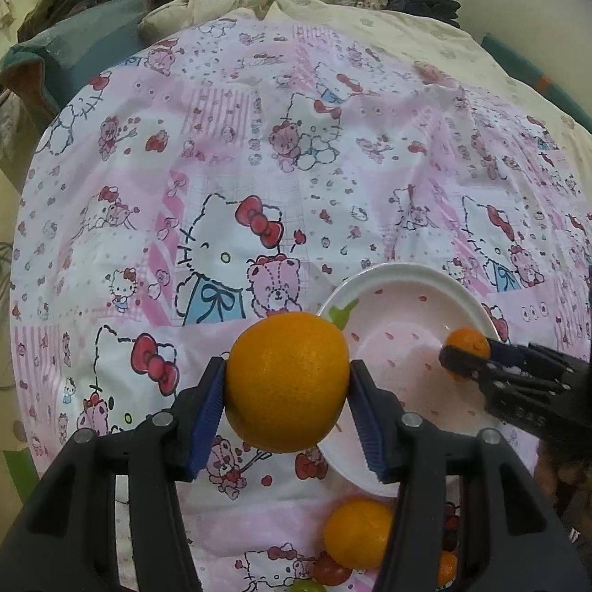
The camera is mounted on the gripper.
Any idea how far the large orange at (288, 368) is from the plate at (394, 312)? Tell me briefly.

Somewhere around 6.8 inches.

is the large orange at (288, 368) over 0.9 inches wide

Yes

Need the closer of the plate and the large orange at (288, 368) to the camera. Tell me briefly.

Should be the large orange.

